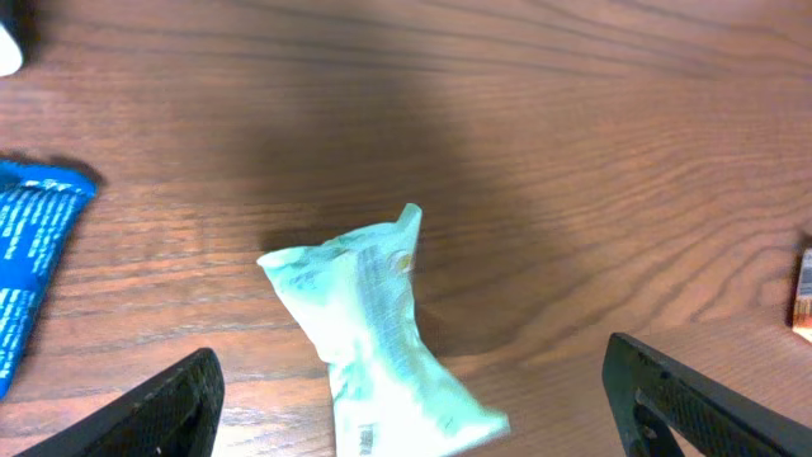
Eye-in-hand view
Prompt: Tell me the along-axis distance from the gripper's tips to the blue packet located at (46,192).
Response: Approx. 95 millimeters

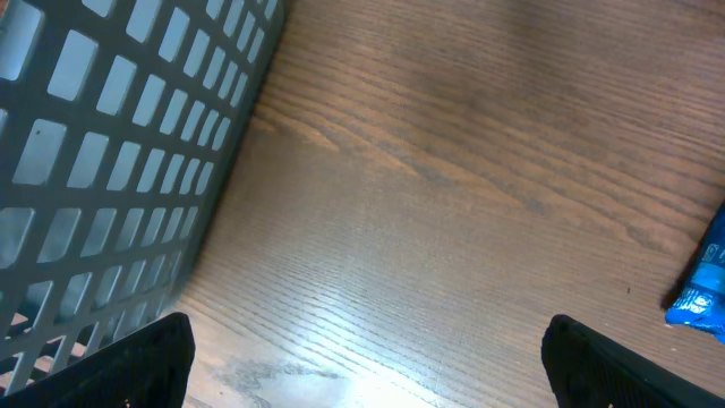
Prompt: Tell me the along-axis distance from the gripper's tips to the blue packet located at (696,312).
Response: Approx. 134 millimeters

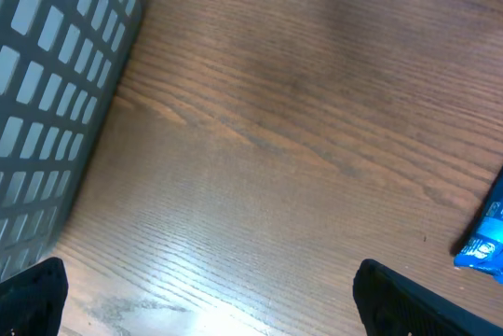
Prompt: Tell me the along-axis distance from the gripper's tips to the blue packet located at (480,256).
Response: Approx. 134 millimeters

